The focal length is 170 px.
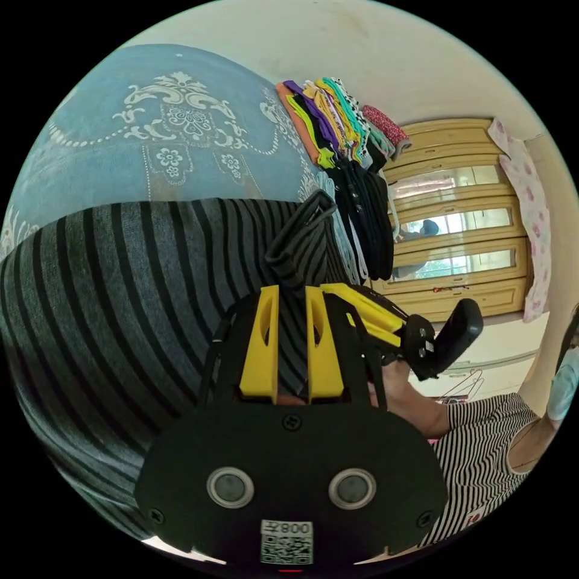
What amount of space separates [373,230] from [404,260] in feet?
5.39

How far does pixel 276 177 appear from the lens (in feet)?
1.61

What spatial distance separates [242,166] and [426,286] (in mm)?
2461

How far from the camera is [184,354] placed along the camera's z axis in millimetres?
195

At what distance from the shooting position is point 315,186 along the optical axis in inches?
28.06

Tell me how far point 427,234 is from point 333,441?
2442mm

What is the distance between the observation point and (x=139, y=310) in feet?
0.49

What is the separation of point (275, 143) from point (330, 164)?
1.228 ft

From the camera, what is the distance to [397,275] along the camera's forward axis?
6.850ft

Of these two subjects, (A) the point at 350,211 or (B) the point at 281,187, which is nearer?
(B) the point at 281,187

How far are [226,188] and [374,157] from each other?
4.549 feet

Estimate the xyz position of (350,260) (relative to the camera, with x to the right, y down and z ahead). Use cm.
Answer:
(29.5, -17.1, 79.9)

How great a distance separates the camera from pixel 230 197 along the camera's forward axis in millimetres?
345

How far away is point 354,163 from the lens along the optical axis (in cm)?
64.3

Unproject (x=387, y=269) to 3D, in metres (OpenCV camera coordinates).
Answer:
(0.491, -0.130, 0.778)

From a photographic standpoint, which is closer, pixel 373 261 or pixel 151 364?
pixel 151 364

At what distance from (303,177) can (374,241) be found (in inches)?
17.41

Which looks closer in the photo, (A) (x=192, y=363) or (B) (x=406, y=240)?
(A) (x=192, y=363)

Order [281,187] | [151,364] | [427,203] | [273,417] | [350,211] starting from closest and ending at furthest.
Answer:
[273,417] → [151,364] → [281,187] → [350,211] → [427,203]

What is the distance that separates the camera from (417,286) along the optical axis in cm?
193.6

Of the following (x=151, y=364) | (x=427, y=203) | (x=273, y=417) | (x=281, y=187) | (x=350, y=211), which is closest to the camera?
(x=273, y=417)

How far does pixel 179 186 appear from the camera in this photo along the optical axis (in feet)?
0.81

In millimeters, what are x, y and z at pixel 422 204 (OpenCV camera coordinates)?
(1555, -1078, 1474)
